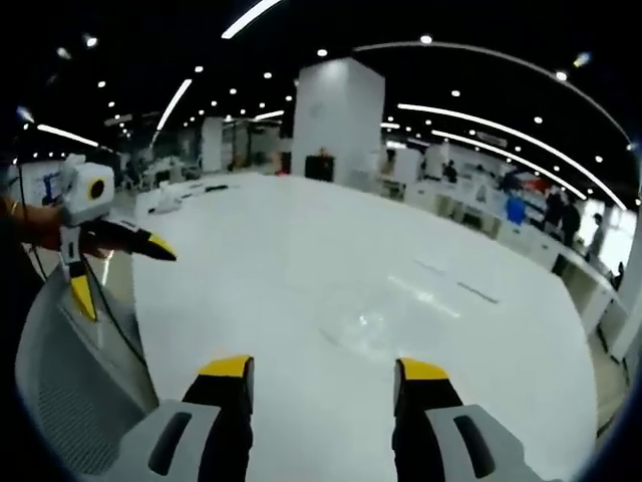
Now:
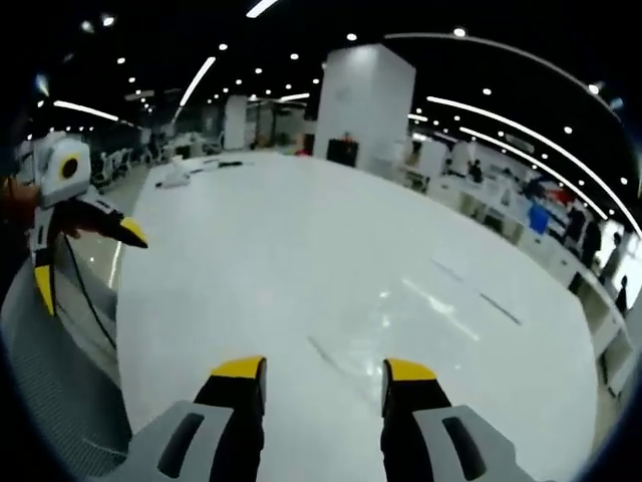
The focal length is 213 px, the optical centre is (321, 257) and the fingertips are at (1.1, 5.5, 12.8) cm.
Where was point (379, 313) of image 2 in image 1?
[370, 310]
